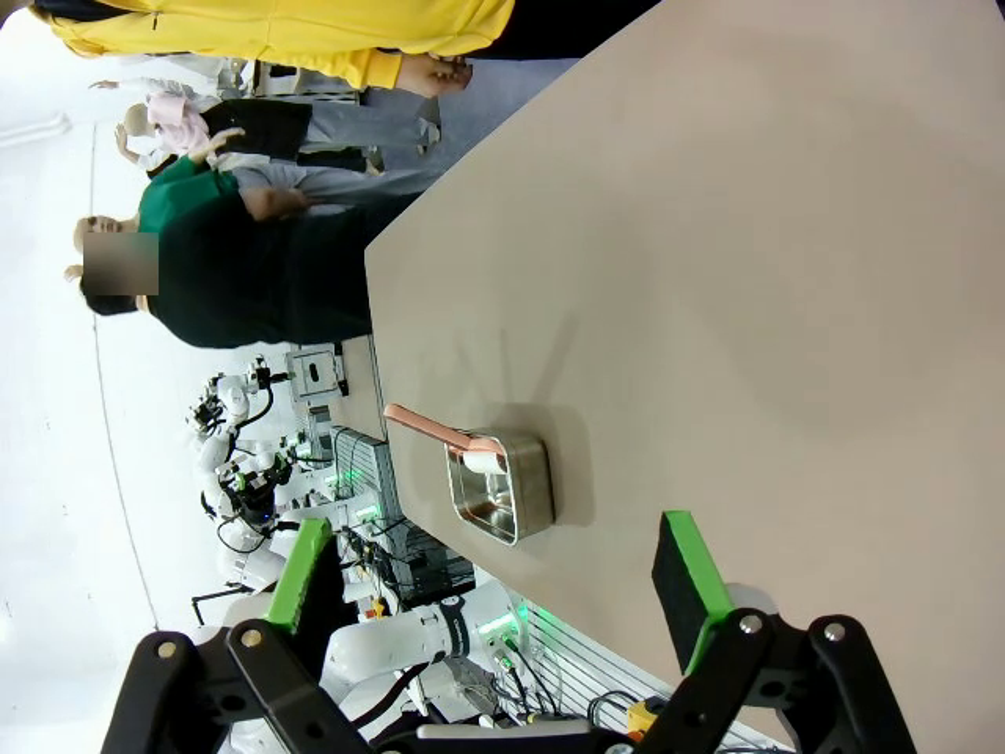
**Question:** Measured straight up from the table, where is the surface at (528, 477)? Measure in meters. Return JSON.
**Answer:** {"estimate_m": 0.034}

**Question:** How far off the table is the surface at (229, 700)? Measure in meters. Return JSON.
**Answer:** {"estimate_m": 0.336}

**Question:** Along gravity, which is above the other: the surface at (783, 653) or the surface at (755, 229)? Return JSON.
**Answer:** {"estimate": "surface at (783, 653)"}

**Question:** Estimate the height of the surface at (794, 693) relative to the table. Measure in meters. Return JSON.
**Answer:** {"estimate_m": 0.238}

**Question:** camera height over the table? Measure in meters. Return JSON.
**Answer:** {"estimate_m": 0.321}

